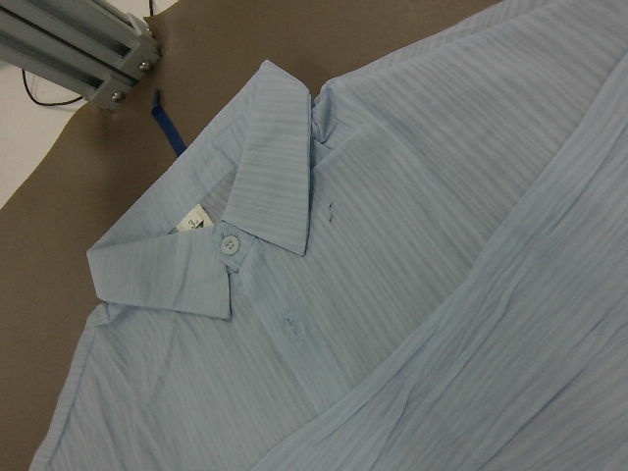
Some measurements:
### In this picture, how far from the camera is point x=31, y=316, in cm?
About 37.8 cm.

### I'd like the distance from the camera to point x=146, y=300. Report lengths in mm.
It's roughly 320 mm from the lens.

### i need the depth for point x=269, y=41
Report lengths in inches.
Estimated at 12.1 in.

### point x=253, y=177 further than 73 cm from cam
no

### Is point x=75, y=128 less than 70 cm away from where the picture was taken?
yes

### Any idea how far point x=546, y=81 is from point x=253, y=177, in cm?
It's about 17.4 cm.

